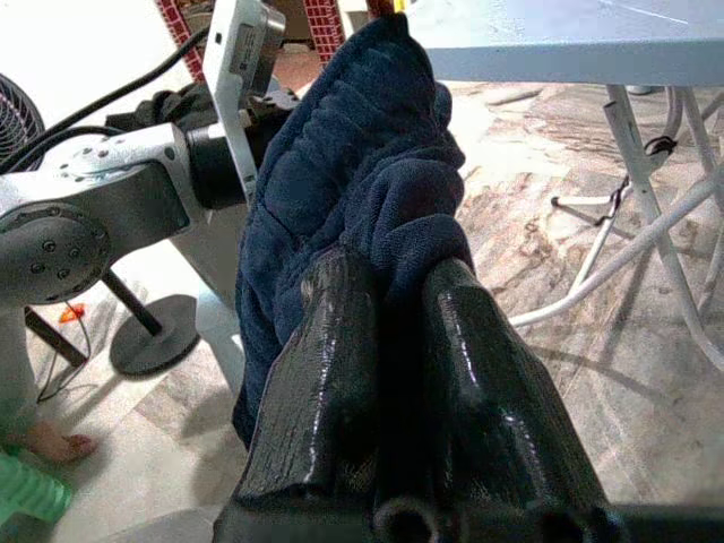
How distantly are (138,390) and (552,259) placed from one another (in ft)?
3.594

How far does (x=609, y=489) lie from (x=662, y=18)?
2.369 ft

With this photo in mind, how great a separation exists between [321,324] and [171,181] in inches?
8.00

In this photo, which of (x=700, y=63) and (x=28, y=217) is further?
(x=700, y=63)

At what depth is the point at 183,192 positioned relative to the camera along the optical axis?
0.244 metres

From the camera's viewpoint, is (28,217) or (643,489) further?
(643,489)

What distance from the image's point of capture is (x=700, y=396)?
840 mm

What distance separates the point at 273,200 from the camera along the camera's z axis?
5.08 inches

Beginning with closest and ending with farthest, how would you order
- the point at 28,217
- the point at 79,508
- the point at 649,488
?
the point at 28,217 < the point at 649,488 < the point at 79,508

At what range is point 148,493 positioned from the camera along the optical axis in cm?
94.6

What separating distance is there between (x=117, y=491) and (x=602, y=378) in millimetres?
1038

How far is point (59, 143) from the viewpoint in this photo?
11.19 inches

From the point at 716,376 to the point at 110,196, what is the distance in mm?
1044

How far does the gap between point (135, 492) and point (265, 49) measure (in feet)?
3.410

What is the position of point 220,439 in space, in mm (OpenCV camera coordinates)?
(-310, 378, 995)

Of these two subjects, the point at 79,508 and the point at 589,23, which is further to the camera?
the point at 79,508

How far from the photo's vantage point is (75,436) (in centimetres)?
108.3

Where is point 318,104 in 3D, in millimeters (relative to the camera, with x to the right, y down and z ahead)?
(-12, -45, 125)

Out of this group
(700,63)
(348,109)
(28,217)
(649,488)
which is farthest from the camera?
(649,488)

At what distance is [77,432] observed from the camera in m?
1.106

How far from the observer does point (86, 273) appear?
0.746 feet

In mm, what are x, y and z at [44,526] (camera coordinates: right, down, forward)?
(-663, 542, 954)

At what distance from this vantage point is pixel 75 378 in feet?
4.073
